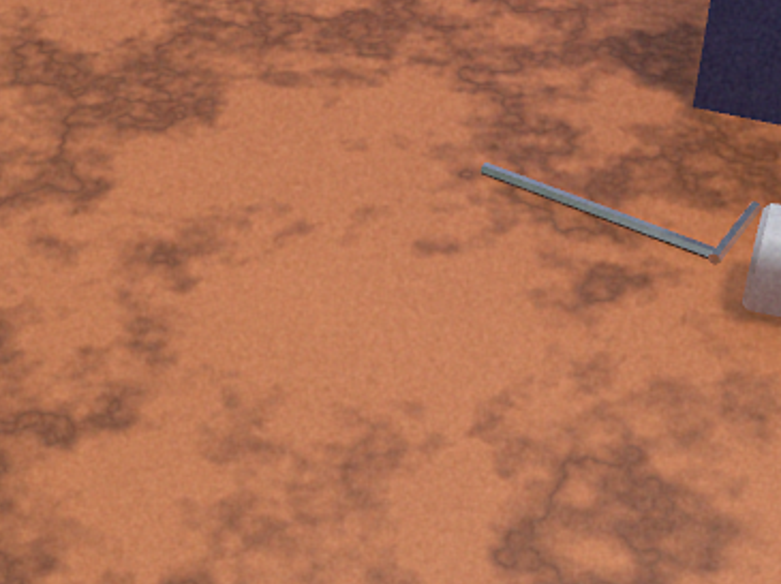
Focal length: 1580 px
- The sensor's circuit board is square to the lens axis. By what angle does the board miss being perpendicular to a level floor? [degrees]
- 41 deg.
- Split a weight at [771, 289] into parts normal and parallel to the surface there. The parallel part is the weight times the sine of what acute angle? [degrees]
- 90 deg.
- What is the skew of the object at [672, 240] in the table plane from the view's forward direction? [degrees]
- 58 deg.
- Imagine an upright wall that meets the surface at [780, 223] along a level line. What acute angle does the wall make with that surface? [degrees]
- 89 deg.
